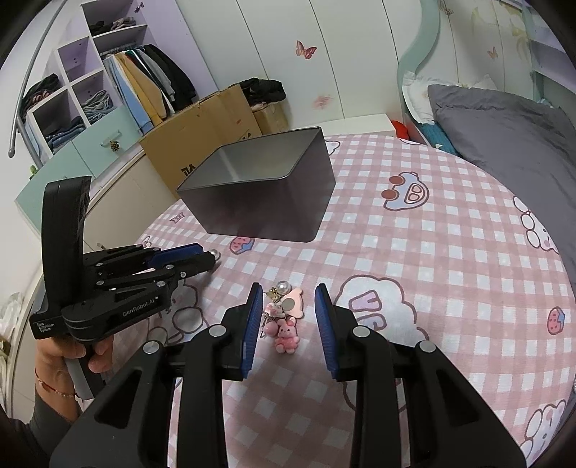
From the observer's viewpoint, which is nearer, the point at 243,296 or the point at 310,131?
the point at 243,296

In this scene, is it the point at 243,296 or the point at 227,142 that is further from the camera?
the point at 227,142

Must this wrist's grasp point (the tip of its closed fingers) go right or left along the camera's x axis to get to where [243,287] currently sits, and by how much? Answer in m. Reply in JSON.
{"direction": "left", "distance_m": 0.038}

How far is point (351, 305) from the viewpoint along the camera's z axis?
140 mm

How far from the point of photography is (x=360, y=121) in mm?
1109

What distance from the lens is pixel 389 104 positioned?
3.515 feet

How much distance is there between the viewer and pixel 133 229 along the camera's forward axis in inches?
32.66

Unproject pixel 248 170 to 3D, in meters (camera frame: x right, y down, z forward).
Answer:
(-0.032, -0.052, 0.177)

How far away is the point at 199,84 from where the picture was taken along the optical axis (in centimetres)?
111.1

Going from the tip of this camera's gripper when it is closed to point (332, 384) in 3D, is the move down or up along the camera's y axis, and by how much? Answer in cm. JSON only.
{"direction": "down", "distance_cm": 5.2}

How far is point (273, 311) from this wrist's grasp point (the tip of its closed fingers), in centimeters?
2.6

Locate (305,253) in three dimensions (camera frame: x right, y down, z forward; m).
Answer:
(0.016, 0.016, 0.185)

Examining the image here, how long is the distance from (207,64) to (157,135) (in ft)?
2.45

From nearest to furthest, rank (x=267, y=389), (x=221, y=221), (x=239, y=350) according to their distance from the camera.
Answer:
(x=239, y=350) → (x=267, y=389) → (x=221, y=221)

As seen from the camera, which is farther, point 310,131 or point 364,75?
point 364,75

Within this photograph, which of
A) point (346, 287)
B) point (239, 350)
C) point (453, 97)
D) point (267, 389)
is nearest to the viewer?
point (239, 350)

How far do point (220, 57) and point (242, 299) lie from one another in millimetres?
1481

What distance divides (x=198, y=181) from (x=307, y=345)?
0.17m

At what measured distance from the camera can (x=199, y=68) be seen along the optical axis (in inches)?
40.86

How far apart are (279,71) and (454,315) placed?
1.41 meters

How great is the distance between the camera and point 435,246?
0.15 m

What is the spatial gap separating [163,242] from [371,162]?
0.29m

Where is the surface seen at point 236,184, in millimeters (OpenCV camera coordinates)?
(-40, -40, 170)

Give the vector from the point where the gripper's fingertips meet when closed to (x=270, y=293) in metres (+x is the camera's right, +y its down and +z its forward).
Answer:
(-0.014, 0.009, 0.038)

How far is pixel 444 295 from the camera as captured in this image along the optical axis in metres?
0.12

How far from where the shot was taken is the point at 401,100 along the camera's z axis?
3.320 ft

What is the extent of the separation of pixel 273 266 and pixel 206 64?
1469 mm
